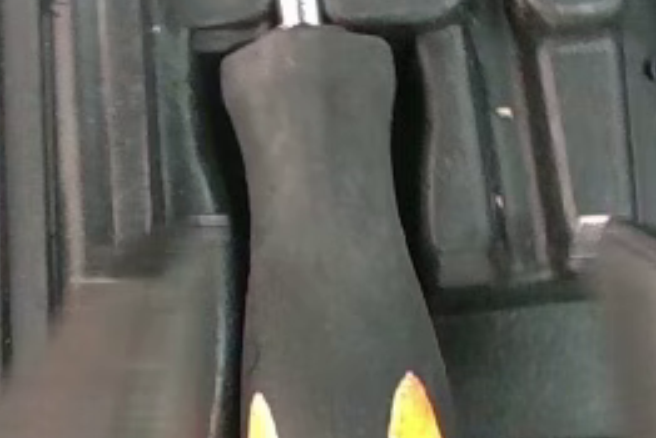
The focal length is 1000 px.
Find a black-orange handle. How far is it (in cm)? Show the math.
Position in the image: (339, 346)
Edges: (241, 404), (448, 384)
Apparent size = √((448 − 241)² + (404 − 384)²) = 208 px
Actual size ≈ 2.2 cm
Distance = focal length × actual size ÷ apparent size = 1000 × 2.2 ÷ 208 = 10.6 cm
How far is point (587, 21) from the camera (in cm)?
11.2
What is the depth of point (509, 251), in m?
0.111
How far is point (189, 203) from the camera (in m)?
0.111
